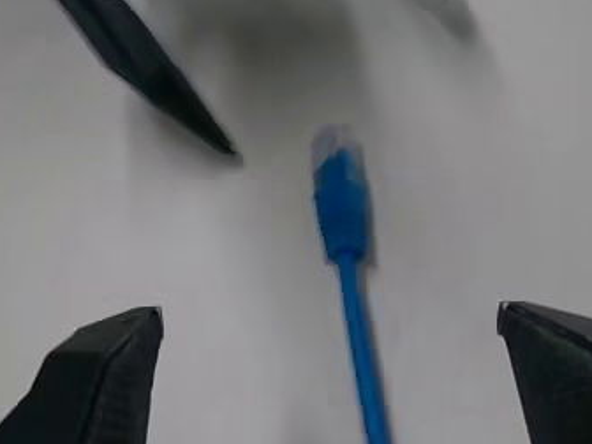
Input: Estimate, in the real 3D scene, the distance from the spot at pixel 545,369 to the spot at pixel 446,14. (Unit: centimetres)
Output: ~15.4 centimetres
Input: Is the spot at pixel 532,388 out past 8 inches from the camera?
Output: Nope.
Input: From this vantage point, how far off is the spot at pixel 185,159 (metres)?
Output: About 0.206 metres.
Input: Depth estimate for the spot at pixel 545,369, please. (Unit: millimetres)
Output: The depth is 90 millimetres.
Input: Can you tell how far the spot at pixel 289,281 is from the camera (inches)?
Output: 7.0 inches from the camera.
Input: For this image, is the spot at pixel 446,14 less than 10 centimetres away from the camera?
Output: Nope.
